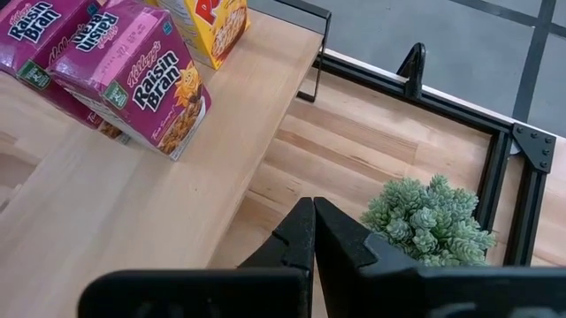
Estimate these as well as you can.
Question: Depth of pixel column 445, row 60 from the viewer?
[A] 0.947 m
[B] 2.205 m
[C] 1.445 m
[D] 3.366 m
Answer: [C]

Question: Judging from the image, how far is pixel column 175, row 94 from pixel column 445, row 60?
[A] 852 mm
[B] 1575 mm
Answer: [B]

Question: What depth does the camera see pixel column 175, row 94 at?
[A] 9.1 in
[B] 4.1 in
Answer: [A]

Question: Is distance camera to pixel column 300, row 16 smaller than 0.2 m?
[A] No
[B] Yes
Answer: [A]

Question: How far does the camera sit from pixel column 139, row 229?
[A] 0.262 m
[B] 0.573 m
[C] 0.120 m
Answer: [A]

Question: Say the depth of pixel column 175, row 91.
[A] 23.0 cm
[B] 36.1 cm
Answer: [A]

